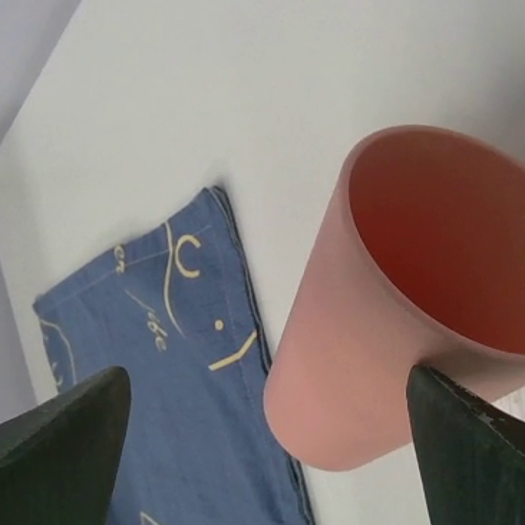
> Operator check: the pink cup left or right of TCP? Return JSON.
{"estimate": "right"}
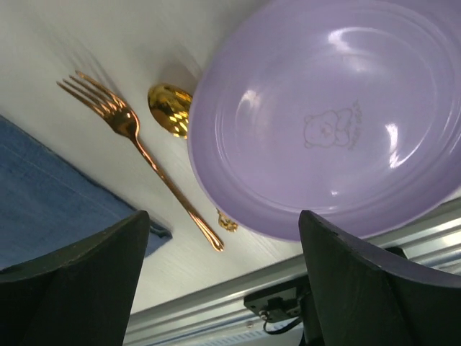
> Operator check: the round lilac plate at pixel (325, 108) left or right of TCP? Return JSON.
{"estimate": "right"}
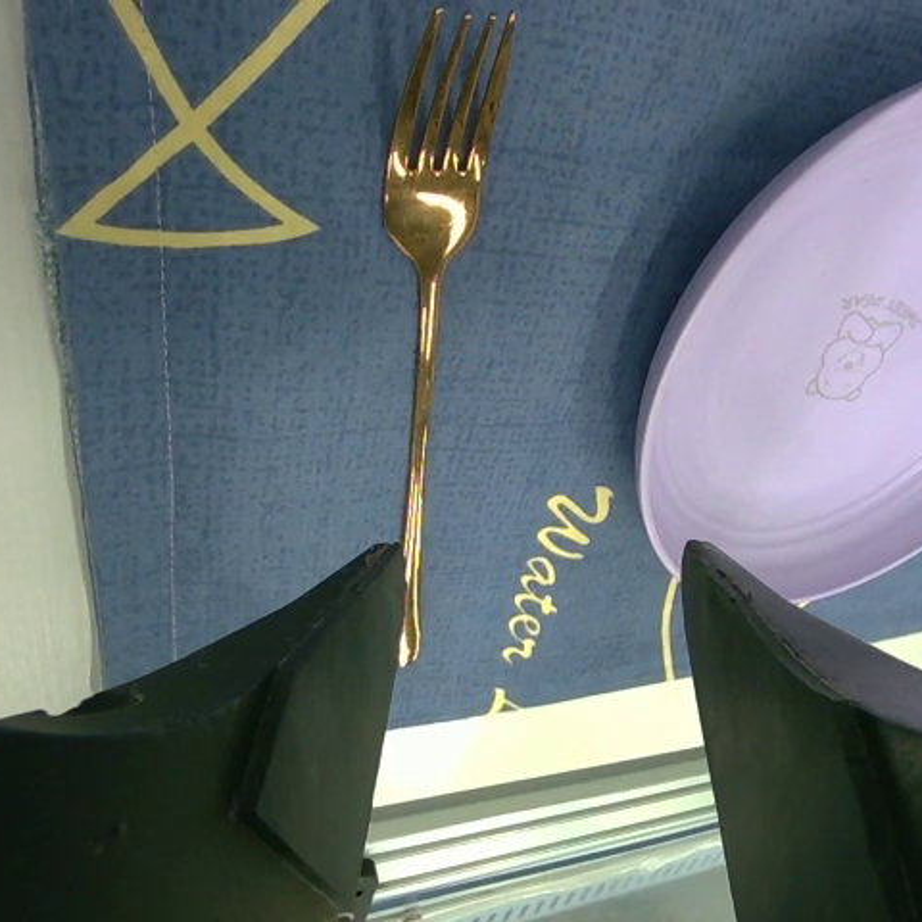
> Operator check: the gold metal fork left or right of TCP? Return JSON.
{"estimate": "left"}
